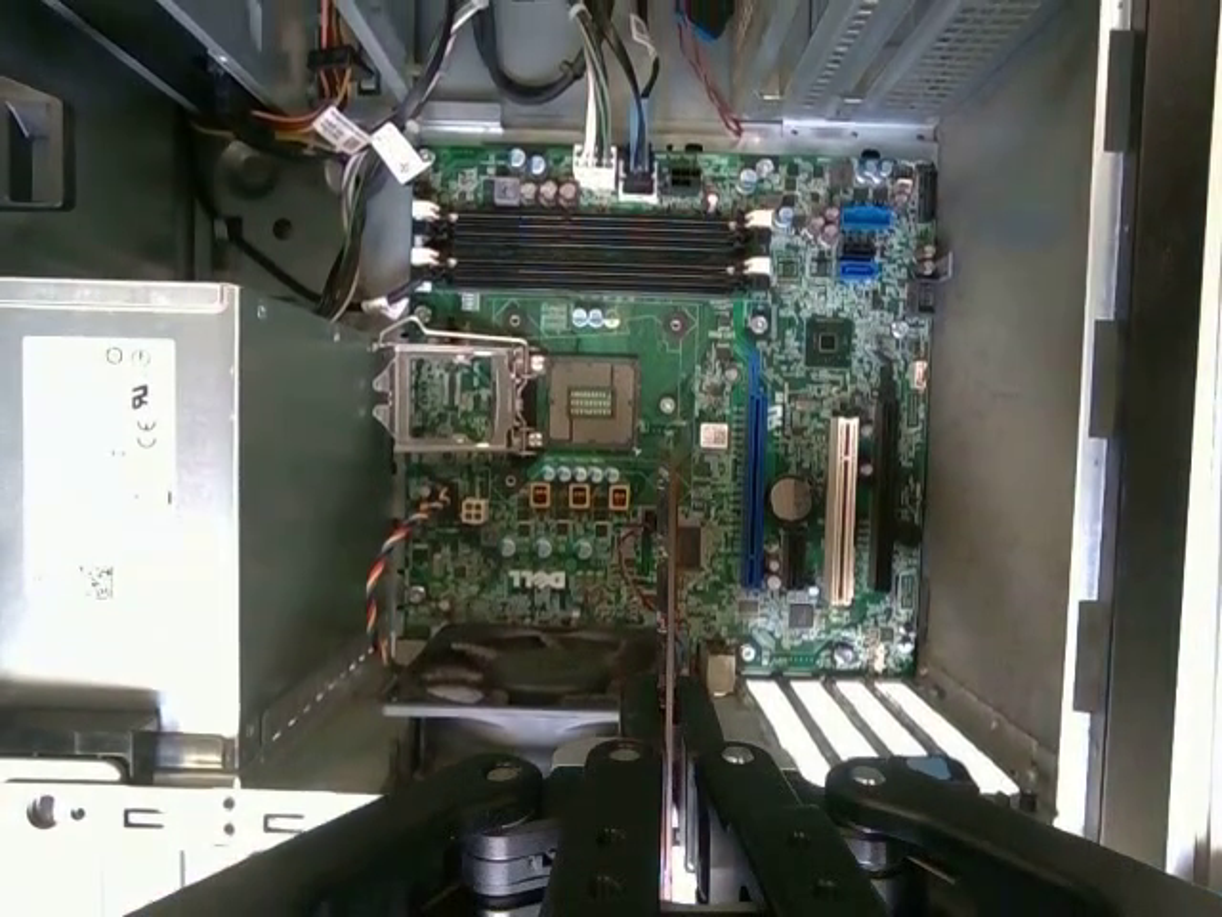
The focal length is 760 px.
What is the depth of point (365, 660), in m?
0.324
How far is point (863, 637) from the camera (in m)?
0.357
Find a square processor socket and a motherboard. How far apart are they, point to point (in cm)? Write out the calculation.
Square processor socket: pixel (592, 392), depth ≈ 35.1 cm
Motherboard: pixel (718, 314), depth ≈ 34.9 cm
Gap in the image plane ≈ 6.9 cm
Depth gap = 35.1 − 34.9 = 0.2 cm
Straight-line distance = √(gap in the image plane² + depth gap²) = √(6.9² + 0.2²) = 6.9 cm
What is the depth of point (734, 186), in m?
0.346
